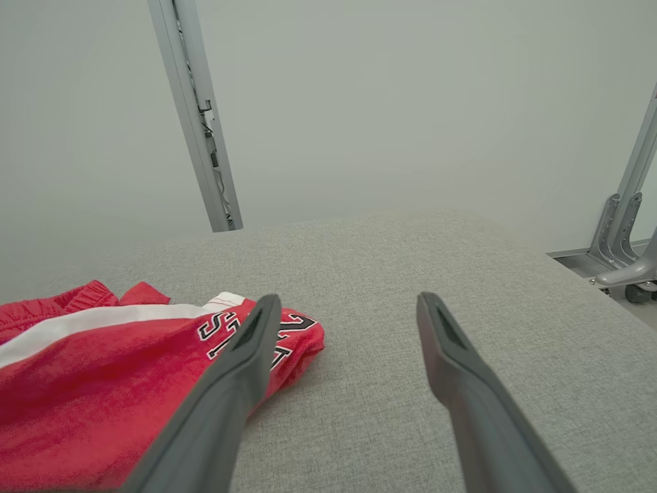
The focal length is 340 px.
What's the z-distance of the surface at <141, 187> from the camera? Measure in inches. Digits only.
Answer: 27.3
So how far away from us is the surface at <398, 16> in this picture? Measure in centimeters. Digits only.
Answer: 63.2
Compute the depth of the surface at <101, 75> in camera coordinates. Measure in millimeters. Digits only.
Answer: 605
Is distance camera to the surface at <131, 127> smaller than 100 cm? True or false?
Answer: True
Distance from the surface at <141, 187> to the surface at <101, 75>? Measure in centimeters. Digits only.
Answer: 19.8
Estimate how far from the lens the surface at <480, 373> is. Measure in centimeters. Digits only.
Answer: 7.1
